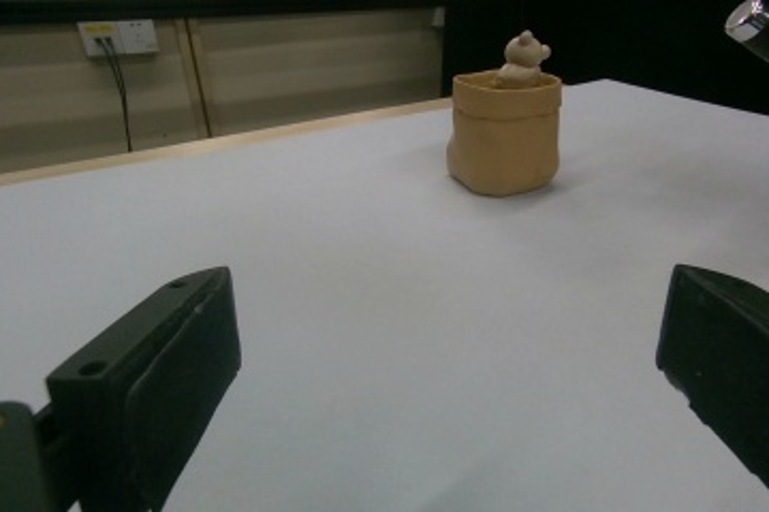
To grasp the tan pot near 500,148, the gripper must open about 7.4 cm.
